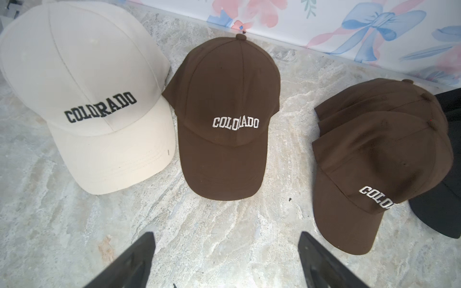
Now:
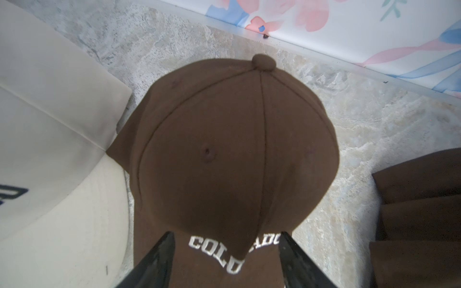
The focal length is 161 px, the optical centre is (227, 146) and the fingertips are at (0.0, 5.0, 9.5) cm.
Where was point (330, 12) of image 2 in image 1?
[278, 15]
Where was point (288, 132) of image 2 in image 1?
[253, 61]
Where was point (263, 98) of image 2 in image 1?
[242, 49]
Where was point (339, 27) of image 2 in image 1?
[285, 23]
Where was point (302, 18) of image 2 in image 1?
[264, 20]
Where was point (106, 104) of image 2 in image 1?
[162, 67]
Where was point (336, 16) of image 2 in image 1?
[282, 17]
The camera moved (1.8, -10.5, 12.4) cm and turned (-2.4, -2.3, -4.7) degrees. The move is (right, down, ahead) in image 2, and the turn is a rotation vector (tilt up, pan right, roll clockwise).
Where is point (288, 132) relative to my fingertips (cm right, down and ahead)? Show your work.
Same point in image 1: (253, 61)
Lens distortion: small, but non-square pixels can throw off triangulation
Estimated depth ≈ 8.7 cm
Right of the camera = (x - centre x) · depth / focal length = (288 - 227) · 8.7 / 161 = 3.3 cm
Down from the camera = (y - centre y) · depth / focal length = (132 - 146) · 8.7 / 161 = -0.8 cm
From the fingertips = (right, down, depth) - fingertips = (3.3, -0.8, 8.7) - (0.0, 5.0, 9.5) = (3.3, -5.8, -0.8) cm
Between the fingers? no
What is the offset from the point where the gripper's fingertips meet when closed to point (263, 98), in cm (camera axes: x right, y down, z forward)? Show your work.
Same point in image 1: (242, 49)
Lens distortion: small, but non-square pixels can throw off triangulation
Estimated depth ≈ 9.1 cm
Right of the camera ≈ 2.1 cm
Down from the camera ≈ -2.5 cm
From the fingertips = (right, down, depth) - fingertips = (2.1, -2.5, 9.1) - (0.0, 5.0, 9.5) = (2.1, -7.5, -0.4) cm
Between the fingers? no
